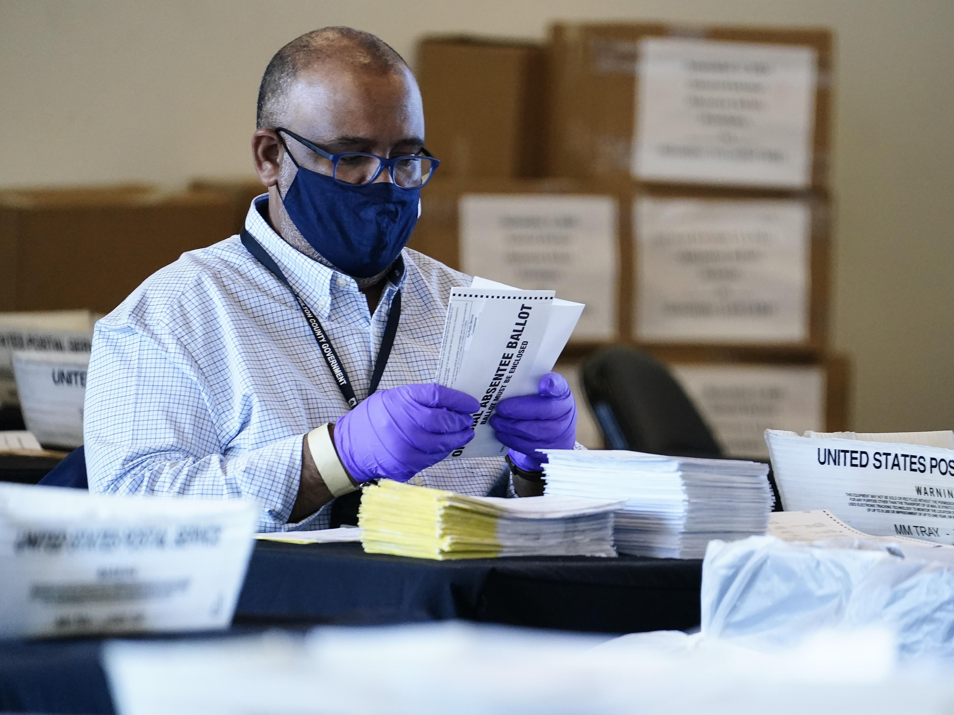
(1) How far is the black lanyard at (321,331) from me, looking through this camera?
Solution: The black lanyard at (321,331) is at a depth of 186.6 cm.
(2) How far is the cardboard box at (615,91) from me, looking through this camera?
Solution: The cardboard box at (615,91) is at a depth of 312.8 cm.
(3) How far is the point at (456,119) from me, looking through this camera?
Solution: The point at (456,119) is at a depth of 315.9 cm.
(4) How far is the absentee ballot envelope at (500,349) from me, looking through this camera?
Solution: The absentee ballot envelope at (500,349) is at a depth of 162.6 cm.
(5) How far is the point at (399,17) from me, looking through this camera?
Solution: The point at (399,17) is at a depth of 333.9 cm.
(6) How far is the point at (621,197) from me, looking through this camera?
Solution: The point at (621,197) is at a depth of 315.9 cm.
